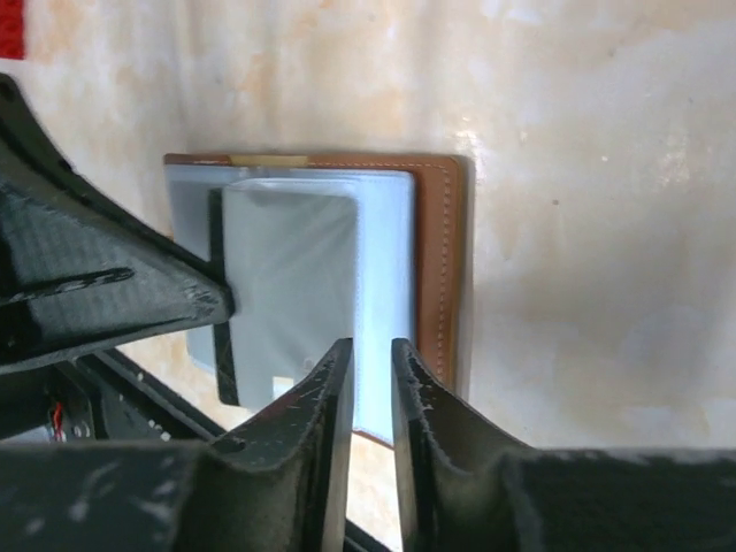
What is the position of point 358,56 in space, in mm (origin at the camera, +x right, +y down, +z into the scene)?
(-3, -71, 161)

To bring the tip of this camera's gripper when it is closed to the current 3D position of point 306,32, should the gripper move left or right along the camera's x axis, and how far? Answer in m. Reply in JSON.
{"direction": "left", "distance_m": 0.023}

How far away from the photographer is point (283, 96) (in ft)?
0.618

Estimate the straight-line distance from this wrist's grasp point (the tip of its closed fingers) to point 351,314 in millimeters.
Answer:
23

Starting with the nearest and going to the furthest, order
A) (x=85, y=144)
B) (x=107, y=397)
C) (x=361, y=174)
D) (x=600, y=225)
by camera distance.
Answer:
(x=600, y=225) → (x=361, y=174) → (x=85, y=144) → (x=107, y=397)

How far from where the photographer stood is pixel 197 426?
299mm

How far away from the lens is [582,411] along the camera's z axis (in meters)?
0.134

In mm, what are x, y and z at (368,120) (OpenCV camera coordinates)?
(0, -51, 164)

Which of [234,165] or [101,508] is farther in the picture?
[234,165]

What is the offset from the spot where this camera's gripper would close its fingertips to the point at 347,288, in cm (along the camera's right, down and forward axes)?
(-0.8, -1.7, 1.8)

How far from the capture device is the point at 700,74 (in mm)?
102

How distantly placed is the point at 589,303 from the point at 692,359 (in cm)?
2.7

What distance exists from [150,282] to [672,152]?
0.534ft

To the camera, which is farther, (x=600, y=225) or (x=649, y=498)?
(x=600, y=225)

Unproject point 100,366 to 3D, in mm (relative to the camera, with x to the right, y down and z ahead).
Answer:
(-205, 69, 387)

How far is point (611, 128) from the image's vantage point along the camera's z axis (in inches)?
4.55

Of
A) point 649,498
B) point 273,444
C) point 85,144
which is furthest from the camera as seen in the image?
point 85,144

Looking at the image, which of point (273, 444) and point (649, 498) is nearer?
point (649, 498)

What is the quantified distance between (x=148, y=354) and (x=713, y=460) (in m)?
0.332

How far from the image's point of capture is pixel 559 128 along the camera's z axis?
123 millimetres

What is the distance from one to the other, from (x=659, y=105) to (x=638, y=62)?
0.011 meters

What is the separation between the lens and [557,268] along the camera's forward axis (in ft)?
0.430

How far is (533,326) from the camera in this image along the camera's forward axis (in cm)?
13.9

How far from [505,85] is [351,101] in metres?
0.056

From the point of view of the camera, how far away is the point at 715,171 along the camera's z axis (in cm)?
10.3

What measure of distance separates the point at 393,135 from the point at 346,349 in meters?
0.071

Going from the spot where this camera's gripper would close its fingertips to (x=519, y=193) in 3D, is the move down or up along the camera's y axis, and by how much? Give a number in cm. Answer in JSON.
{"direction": "up", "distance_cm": 4.4}
